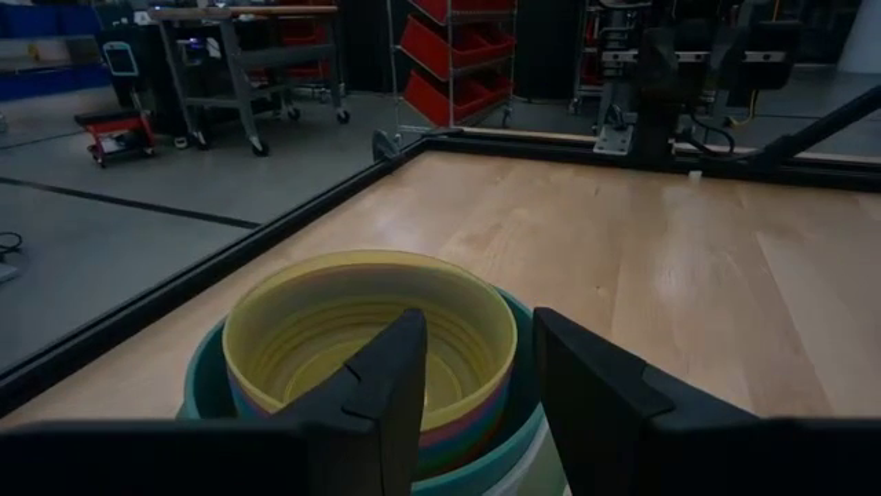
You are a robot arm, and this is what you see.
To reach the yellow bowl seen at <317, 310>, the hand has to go left.
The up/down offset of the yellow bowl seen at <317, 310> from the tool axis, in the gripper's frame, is 0.050 m down.
